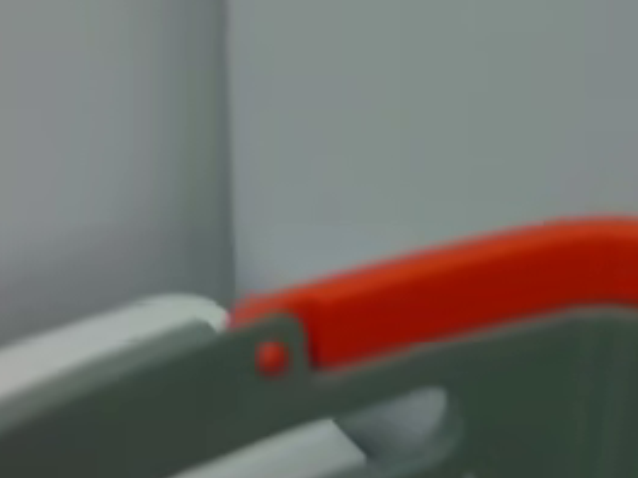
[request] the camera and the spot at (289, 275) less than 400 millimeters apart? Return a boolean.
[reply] False
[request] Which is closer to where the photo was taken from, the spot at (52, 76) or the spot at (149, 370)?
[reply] The spot at (149, 370)
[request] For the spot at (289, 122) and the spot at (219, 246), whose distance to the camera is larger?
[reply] The spot at (219, 246)
